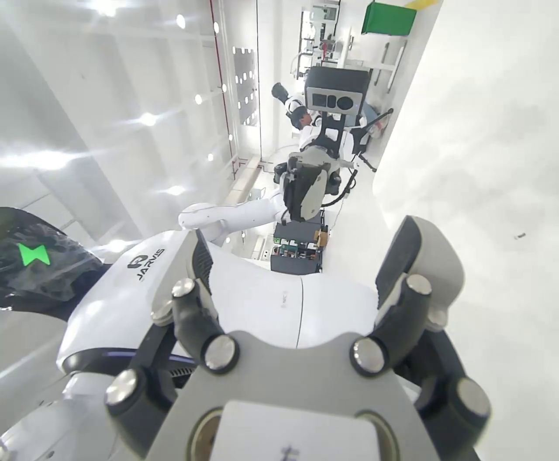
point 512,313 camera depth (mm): 219
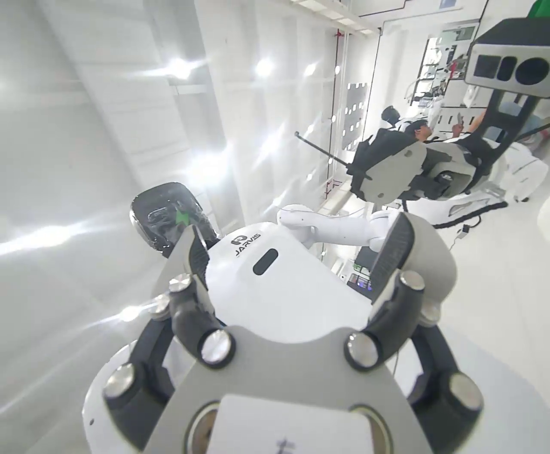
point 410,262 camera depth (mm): 74
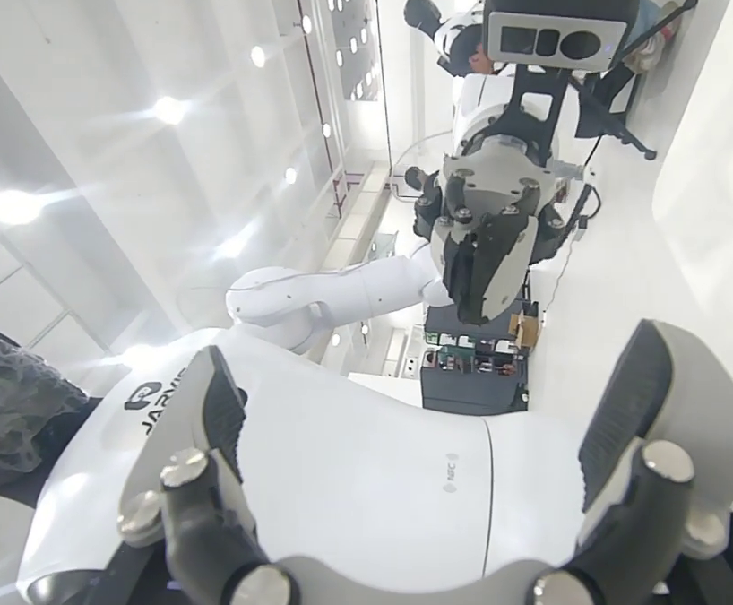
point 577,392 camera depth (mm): 2831
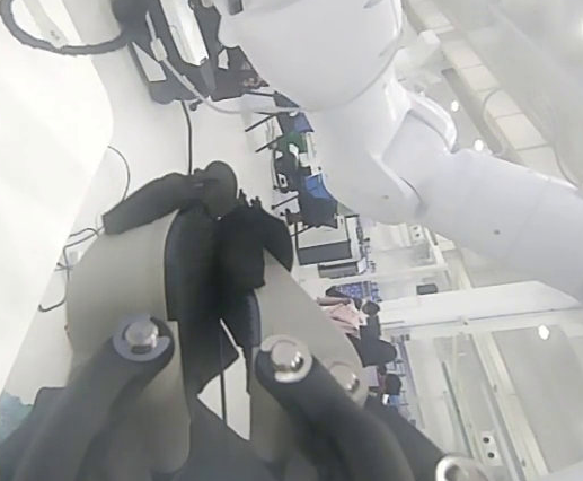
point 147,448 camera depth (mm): 87
